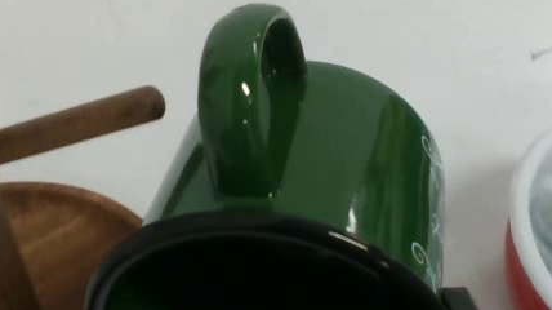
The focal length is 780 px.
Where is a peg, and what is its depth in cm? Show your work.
Pixel: (62, 128)
Opposite edges: (58, 112), (67, 145)
Size in the image = sqrt((67 - 58)^2 + (145 - 112)^2) = 34 px
True size: about 1.0 cm
Depth = focal length * true size / size in the image = 780 * 1.0 / 34 = 22.9 cm
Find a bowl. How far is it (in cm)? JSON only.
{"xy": [535, 209], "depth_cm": 35.2}
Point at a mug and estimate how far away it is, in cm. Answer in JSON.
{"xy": [320, 154], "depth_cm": 17.4}
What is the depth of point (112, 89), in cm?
42.7
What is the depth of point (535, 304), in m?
0.335
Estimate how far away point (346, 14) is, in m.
0.486
